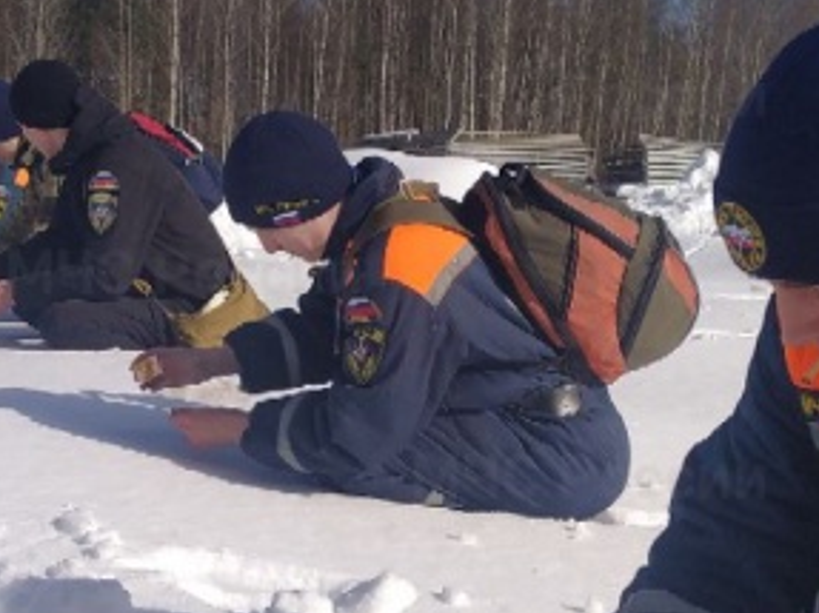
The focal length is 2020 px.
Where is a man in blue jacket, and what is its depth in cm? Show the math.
Location: (395, 354)
Edge pixels: (229, 206), (594, 514)
Size in the image = √((594 - 229)² + (514 - 206)²) = 478 px
True size ≈ 74.3 cm
Depth = focal length · true size / size in the image = 2020 · 74.3 / 478 = 314.0 cm
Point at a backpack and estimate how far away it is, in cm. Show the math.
Location: (569, 266)
Edge pixels: (403, 186), (692, 329)
Size in the image = √((692 - 403)² + (329 - 186)²) = 322 px
True size ≈ 48.5 cm
Depth = focal length · true size / size in the image = 2020 · 48.5 / 322 = 304.3 cm
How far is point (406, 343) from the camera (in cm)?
300.7
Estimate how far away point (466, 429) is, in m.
3.155
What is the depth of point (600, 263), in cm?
302.5
